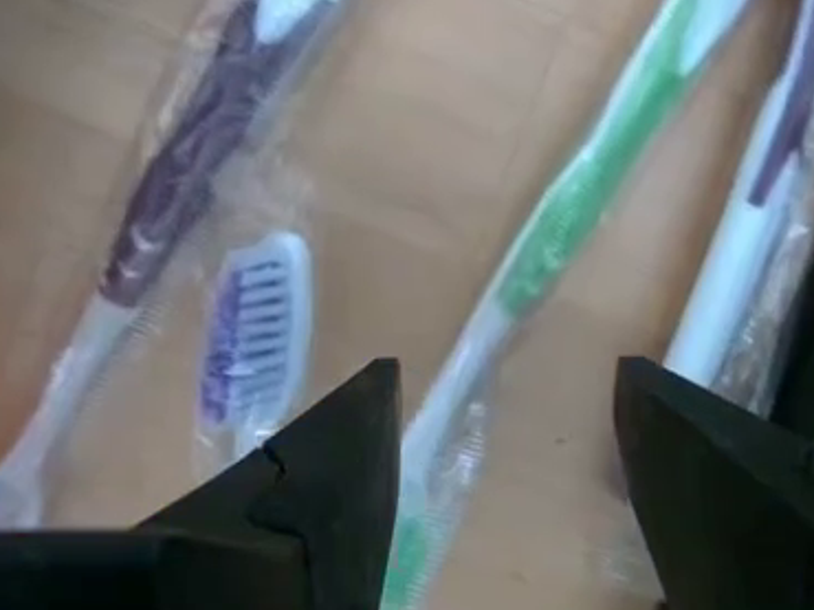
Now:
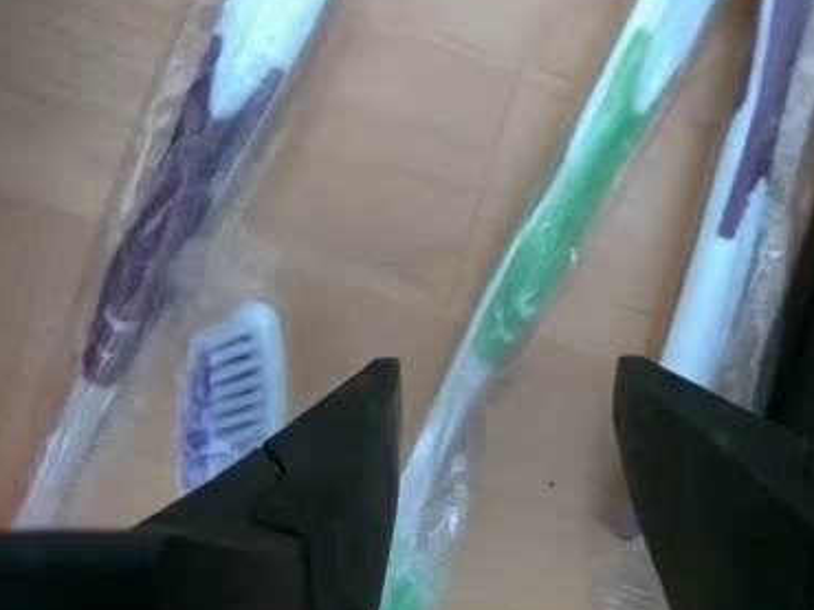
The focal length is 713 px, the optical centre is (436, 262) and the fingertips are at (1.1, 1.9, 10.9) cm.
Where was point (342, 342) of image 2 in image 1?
[368, 281]
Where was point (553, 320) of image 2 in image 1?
[575, 279]
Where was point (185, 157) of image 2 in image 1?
[228, 76]
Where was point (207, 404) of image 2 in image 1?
[234, 325]
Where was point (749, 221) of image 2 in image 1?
[777, 193]
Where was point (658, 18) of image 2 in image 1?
out of view
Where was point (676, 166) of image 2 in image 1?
[709, 132]
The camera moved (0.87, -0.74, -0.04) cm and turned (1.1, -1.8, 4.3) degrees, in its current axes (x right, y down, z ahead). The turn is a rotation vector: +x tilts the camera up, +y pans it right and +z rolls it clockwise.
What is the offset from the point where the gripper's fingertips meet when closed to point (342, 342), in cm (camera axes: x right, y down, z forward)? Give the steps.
In image 1: (368, 281)
Lens distortion: small
With the camera's turn undone = (368, 281) rotated by (-1.1, 1.8, -4.3) degrees = (393, 299)
Disparity in x = 393 - 342 = 51 px
Pixels from centre = 393 - 436 = -43 px
Depth = (focal length * move right - pixels from centre * move ahead) / disparity = (713 * 0.87 - (-43) * (-0.04)) / 51 = (620.31 - 1.72) / 51 = 618.59 / 51 = 12.1 cm
Right of the camera = (x - centre x) * depth / focal length = (342 - 436) * 12.1 / 713 = -1.6 cm
Down from the camera = (y - centre y) * depth / focal length = (342 - 262) * 12.1 / 713 = 1.4 cm
Offset = (right, down, depth) - fingertips = (-1.6, 1.4, 12.1) - (1.1, 1.9, 10.9) = (-2.7, -0.5, 1.2) cm
Would closing now pinch that exact spot? maybe
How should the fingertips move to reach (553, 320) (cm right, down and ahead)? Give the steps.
In image 1: (575, 279)
Lens distortion: small
With the camera's turn undone = (575, 279) rotated by (-1.1, 1.8, -4.3) degrees = (600, 281)
Disparity in x = 600 - 553 = 47 px
Pixels from centre = 600 - 436 = 164 px
Depth = (focal length * move right - pixels from centre * move ahead) / disparity = (713 * 0.87 - 164 * (-0.04)) / 47 = (620.31 - (-6.56)) / 47 = 626.87 / 47 = 13.3 cm
Right of the camera = (x - centre x) * depth / focal length = (553 - 436) * 13.3 / 713 = 2.2 cm
Down from the camera = (y - centre y) * depth / focal length = (320 - 262) * 13.3 / 713 = 1.1 cm
Offset = (right, down, depth) - fingertips = (2.2, 1.1, 13.3) - (1.1, 1.9, 10.9) = (1.1, -0.8, 2.4) cm
Would closing now pinch that exact spot? no
